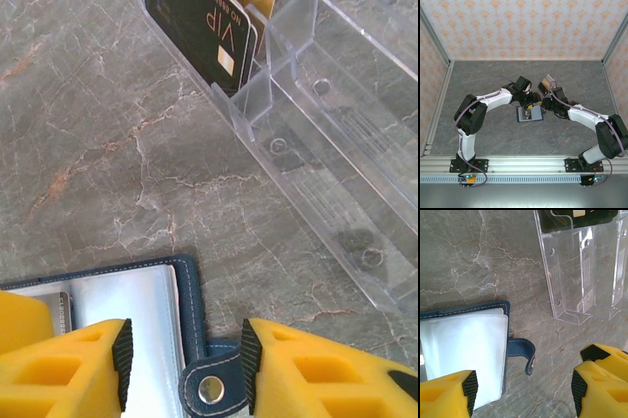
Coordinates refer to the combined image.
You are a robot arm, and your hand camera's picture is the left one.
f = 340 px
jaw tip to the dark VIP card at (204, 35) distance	12.0 cm.
